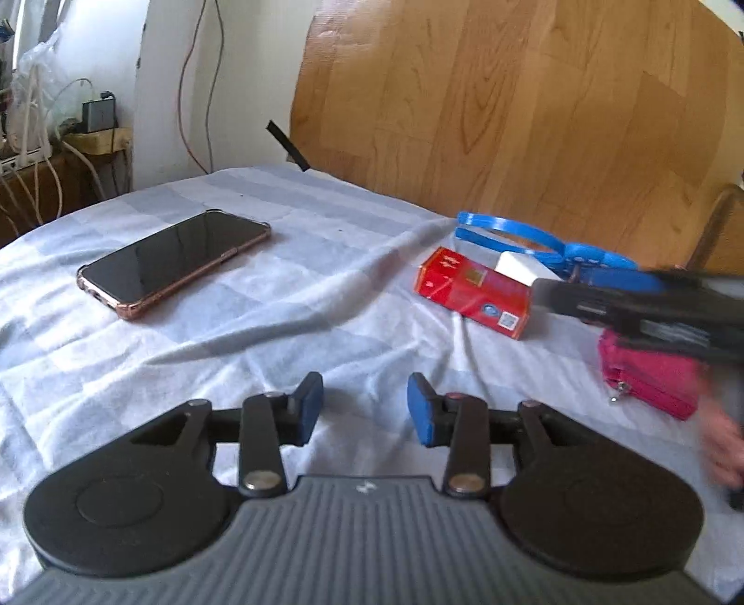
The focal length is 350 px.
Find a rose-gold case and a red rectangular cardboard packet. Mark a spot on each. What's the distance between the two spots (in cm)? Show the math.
Rose-gold case: at (175, 263), depth ≈ 22.1 cm
Red rectangular cardboard packet: at (472, 293), depth ≈ 24.0 cm
Offset in the image plane ≈ 21.4 cm
Depth offset = 24.0 - 22.1 = 1.9 cm
Straight-line distance = √(offset in the image plane² + depth offset²) = √(21.4² + 1.9²) = 21.5 cm
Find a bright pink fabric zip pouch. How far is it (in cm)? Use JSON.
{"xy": [651, 377], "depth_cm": 18.9}
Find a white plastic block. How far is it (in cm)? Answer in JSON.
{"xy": [523, 270], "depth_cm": 29.3}
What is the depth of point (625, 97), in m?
0.316
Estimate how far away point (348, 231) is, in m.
0.347
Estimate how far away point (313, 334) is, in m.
0.199
